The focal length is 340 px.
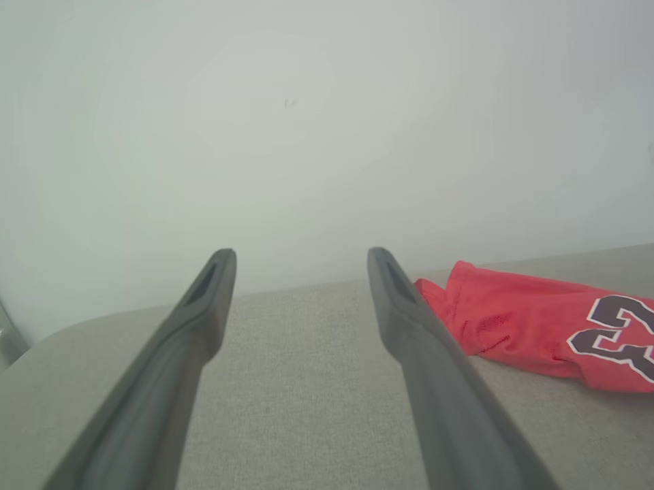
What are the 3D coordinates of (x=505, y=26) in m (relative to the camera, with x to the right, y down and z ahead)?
(0.298, -0.365, 0.538)

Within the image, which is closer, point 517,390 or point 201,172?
point 517,390

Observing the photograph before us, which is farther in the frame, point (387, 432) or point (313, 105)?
point (313, 105)

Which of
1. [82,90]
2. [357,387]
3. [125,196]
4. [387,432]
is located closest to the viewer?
[387,432]

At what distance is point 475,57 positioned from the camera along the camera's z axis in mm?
554

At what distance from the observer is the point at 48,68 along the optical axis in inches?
19.68

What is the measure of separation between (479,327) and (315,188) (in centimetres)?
38.9

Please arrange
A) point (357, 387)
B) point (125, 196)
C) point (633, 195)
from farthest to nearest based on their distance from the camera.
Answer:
point (633, 195) > point (125, 196) > point (357, 387)

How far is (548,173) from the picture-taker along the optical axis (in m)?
0.649

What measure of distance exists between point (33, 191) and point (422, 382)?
769mm

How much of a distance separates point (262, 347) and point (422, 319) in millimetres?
313

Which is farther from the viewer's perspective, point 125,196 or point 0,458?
point 125,196

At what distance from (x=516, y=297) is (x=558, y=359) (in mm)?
90

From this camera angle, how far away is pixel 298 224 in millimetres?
644

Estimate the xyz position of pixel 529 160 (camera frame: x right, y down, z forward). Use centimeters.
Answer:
(38.5, -16.2, 63.4)

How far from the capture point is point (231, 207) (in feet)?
2.034

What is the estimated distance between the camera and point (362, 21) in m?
0.518

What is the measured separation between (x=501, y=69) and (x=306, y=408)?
0.613m

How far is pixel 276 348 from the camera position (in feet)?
1.170

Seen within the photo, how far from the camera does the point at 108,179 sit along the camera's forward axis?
1.902ft

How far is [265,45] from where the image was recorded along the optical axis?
0.520 meters

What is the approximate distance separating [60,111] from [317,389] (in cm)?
61.5

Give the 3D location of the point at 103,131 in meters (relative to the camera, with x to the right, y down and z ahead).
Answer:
(-0.389, -0.197, 0.547)
